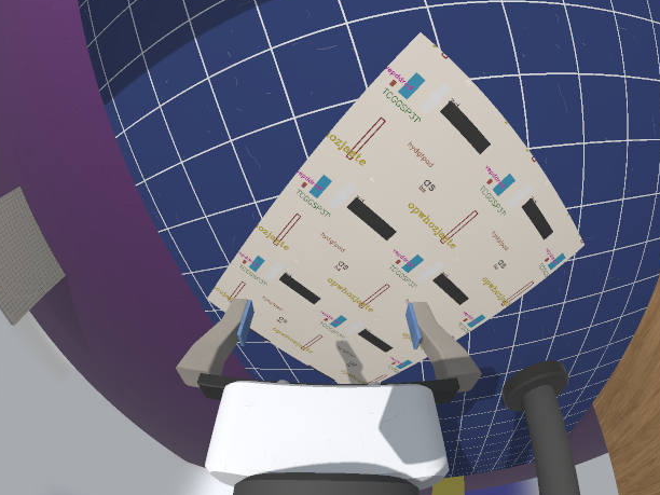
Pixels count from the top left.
[INFO] camera-to-spot at x=183, y=292 distance (cm): 130
[INFO] measured depth of the spot at x=544, y=11 (cm): 11
[INFO] range the spot at x=312, y=347 to the spot at x=273, y=133 (cm): 21
[INFO] the spot at x=312, y=347 vs the spot at x=273, y=133 farther: spot at x=312, y=347
